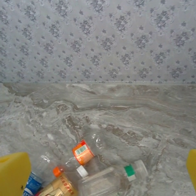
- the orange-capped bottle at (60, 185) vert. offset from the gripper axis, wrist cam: 26.5 cm down
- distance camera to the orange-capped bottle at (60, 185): 36.4 cm
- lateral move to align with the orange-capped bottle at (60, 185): 10.6 cm to the left
